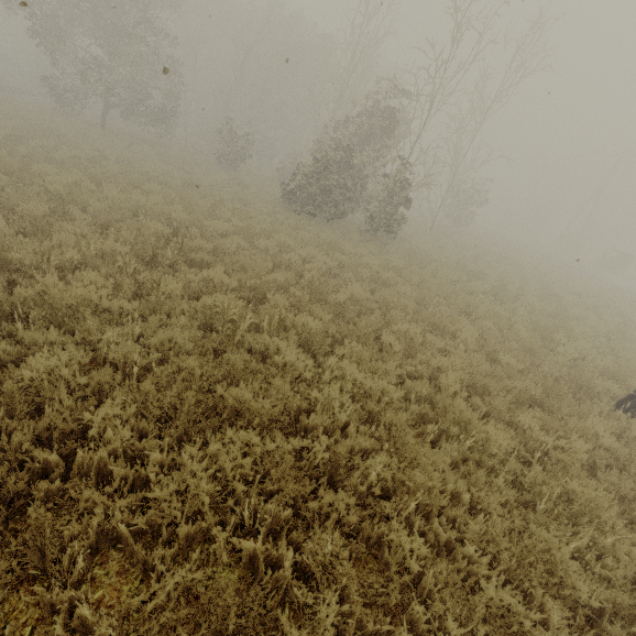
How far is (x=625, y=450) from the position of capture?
5917 mm

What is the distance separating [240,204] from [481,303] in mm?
10745

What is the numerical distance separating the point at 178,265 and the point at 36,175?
685 centimetres

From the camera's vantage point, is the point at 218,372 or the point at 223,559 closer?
the point at 223,559

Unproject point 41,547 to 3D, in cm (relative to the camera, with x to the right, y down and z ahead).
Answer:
(-209, 173, 253)

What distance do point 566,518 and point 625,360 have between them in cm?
925

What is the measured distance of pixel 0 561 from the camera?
7.25 feet

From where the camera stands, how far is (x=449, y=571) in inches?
130

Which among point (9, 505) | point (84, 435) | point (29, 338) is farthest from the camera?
point (29, 338)

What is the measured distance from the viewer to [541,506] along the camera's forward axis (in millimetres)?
4189

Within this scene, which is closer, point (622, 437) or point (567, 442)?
point (567, 442)

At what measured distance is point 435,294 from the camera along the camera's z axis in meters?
11.6

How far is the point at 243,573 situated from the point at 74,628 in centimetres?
124

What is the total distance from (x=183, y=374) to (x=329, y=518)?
2295 mm

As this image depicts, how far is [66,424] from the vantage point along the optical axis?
3384 millimetres

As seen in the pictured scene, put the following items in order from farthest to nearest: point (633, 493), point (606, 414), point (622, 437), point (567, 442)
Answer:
point (606, 414), point (622, 437), point (567, 442), point (633, 493)

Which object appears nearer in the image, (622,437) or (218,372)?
(218,372)

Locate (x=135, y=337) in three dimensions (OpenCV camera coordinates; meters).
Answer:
(-2.69, 0.29, 5.09)

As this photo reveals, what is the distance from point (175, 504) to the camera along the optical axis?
2.84 meters

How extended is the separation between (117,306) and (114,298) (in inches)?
18.1

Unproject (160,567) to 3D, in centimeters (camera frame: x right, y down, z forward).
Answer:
(-118, 186, 252)

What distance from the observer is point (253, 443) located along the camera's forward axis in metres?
3.93
